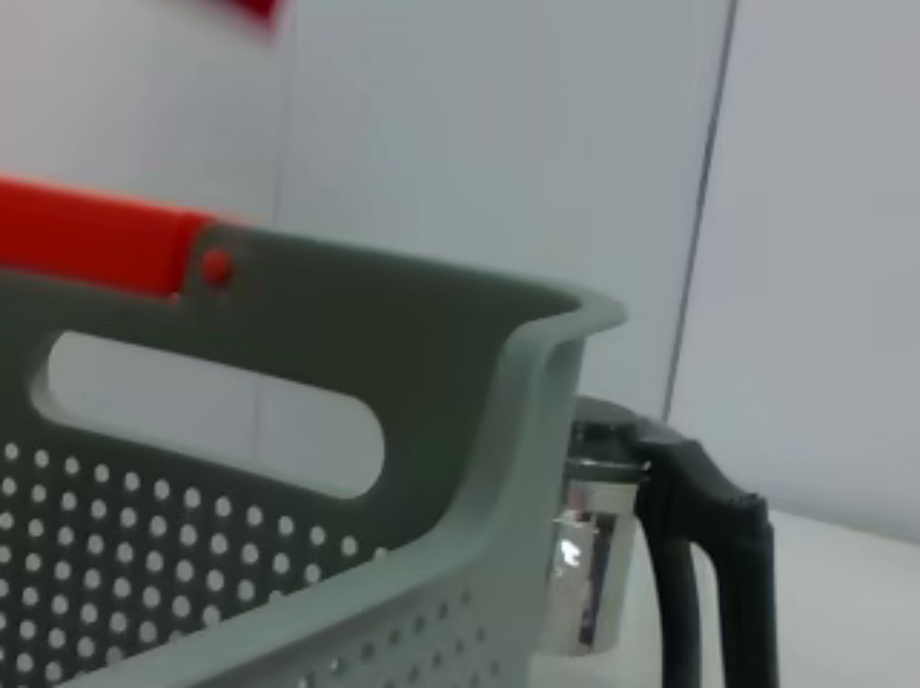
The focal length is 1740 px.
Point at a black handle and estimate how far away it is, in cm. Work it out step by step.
Location: (689, 503)
Edges: (660, 599), (771, 587)
Size in the image = √((771 − 660)² + (599 − 587)²) = 112 px
Actual size ≈ 3.7 cm
Depth = focal length × actual size / size in the image = 1740 × 3.7 / 112 = 57.5 cm
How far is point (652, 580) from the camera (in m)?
0.615
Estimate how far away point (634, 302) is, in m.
0.945
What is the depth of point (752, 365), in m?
0.959
